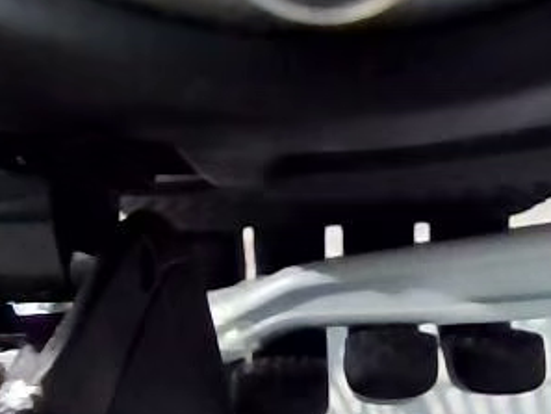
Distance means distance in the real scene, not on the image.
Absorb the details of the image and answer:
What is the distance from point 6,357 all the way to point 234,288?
0.159 feet

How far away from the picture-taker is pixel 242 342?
9.9 centimetres

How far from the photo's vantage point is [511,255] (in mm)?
83

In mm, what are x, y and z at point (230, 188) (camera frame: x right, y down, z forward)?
(-6, -2, 78)

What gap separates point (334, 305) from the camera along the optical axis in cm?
9.1

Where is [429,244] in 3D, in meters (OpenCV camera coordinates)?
(0.024, 0.006, 0.089)

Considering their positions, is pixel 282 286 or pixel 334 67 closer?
pixel 334 67

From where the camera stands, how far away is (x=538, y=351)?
115 mm

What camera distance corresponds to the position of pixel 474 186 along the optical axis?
0.07 meters

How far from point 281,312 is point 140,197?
30 millimetres

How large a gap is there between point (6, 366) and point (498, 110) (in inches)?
2.16

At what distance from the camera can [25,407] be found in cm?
5.0

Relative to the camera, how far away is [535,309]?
0.276ft

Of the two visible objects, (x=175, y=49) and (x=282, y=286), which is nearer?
(x=175, y=49)

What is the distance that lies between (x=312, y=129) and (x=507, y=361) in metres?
0.09

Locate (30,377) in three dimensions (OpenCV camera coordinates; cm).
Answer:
(-2.3, 1.6, 5.2)

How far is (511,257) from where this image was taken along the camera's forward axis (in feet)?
0.27

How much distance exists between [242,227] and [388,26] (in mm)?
56

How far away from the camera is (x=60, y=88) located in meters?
0.05

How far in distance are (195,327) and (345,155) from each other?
36mm
